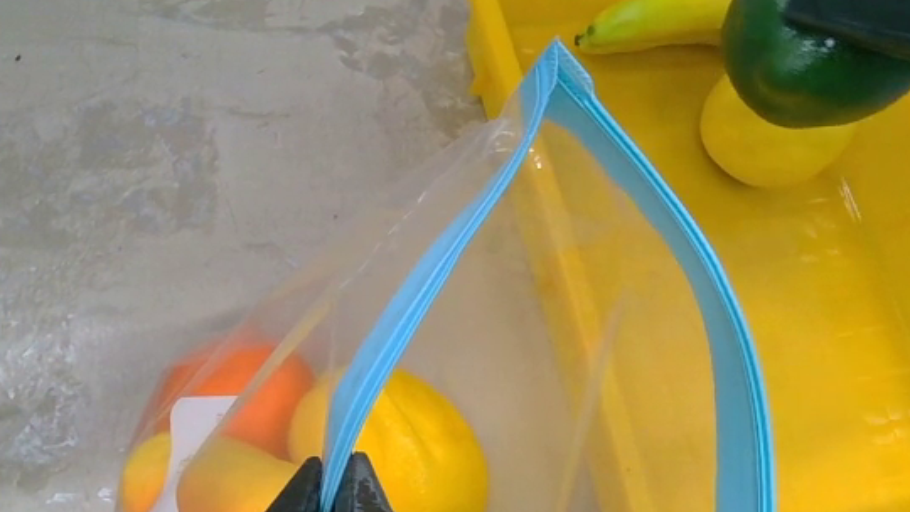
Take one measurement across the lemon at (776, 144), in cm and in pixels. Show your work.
Actual span ≈ 7.4 cm
Edge pixels: (701, 116), (829, 164)
Span in pixels = √((829 − 701)² + (164 − 116)²) = 137 px
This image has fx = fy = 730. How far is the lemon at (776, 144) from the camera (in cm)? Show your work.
Distance = focal length × actual span ÷ span in pixels = 730 × 7.4 ÷ 137 = 39.4 cm
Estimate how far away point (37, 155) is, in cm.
38.1
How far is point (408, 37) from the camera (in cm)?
43.4
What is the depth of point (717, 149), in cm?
40.4
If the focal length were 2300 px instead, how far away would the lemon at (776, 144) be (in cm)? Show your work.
Distance = focal length × actual span ÷ span in pixels = 2300 × 7.4 ÷ 137 = 124.2 cm
